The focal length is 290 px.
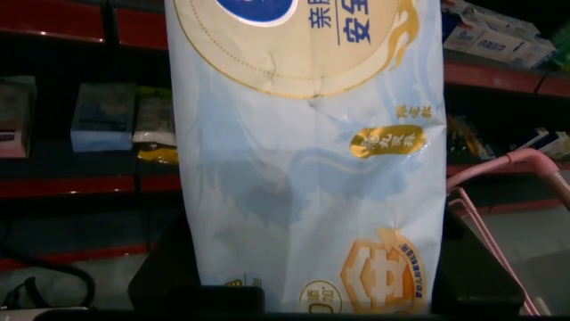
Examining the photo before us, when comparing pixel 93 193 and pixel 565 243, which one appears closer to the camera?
pixel 93 193

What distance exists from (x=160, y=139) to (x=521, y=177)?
1928mm

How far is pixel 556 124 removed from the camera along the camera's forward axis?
3.633ft

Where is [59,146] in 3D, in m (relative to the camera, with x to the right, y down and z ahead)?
(-0.501, -0.041, 0.649)

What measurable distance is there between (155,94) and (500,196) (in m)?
1.745

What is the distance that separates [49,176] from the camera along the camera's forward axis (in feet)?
2.029

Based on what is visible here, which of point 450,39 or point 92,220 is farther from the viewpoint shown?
point 92,220

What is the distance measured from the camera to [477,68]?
1.848ft

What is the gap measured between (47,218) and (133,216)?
0.250m

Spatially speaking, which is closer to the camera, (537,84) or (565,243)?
(537,84)

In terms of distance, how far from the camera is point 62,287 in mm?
925

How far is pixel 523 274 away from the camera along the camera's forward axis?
1.472 m

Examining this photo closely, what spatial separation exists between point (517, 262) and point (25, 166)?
2042mm

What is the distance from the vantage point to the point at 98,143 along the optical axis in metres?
0.661

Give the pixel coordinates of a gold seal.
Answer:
[388, 143]

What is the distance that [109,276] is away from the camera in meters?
0.976

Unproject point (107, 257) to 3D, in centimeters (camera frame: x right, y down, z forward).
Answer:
(-58.8, 31.2, 97.5)

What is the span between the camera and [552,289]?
1.488 m
